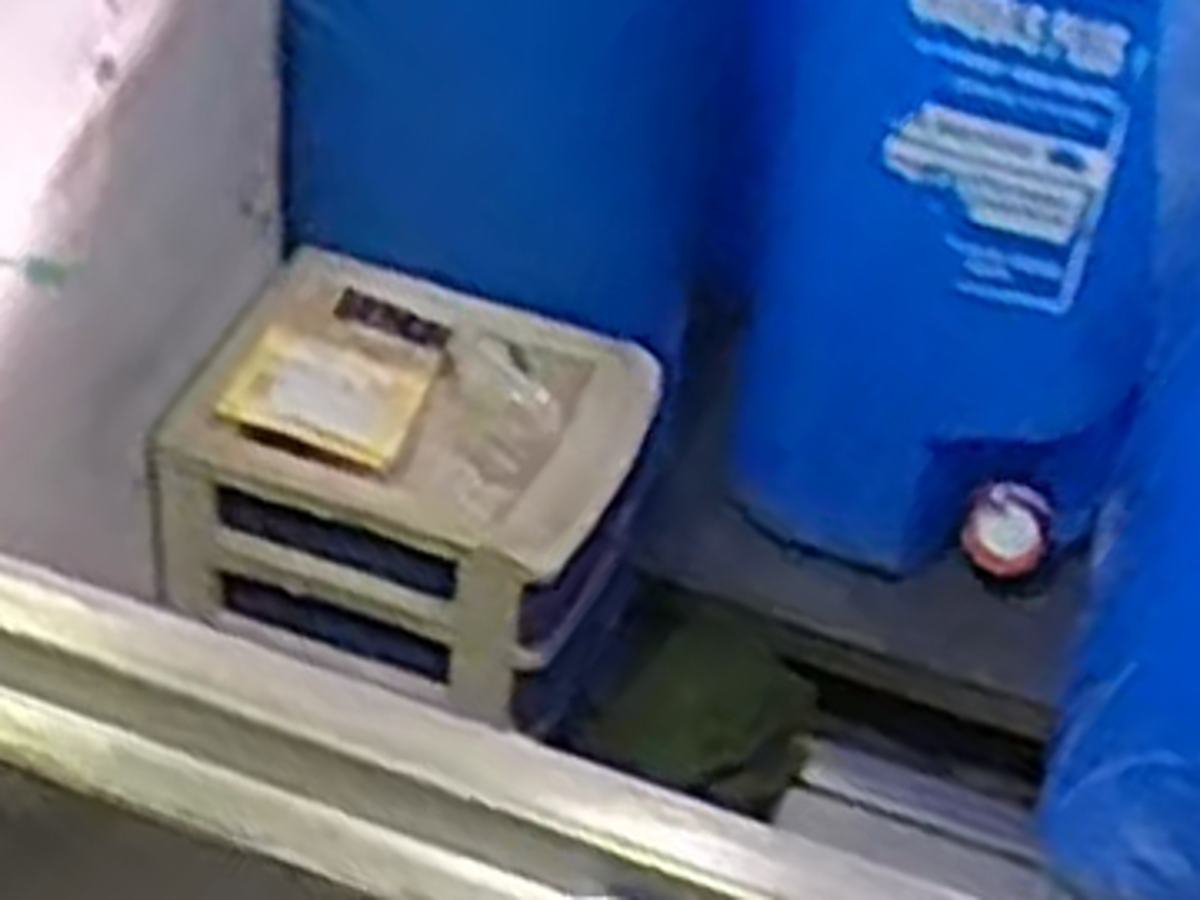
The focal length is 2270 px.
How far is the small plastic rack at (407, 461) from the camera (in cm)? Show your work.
Opposite edges: (173, 401), (625, 562)
Actual size ≈ 19.0 cm
Size in the image = √((625 − 173)² + (562 − 401)²) = 480 px
Distance from the camera = focal length × actual size / size in the image = 2270 × 19.0 / 480 = 89.9 cm
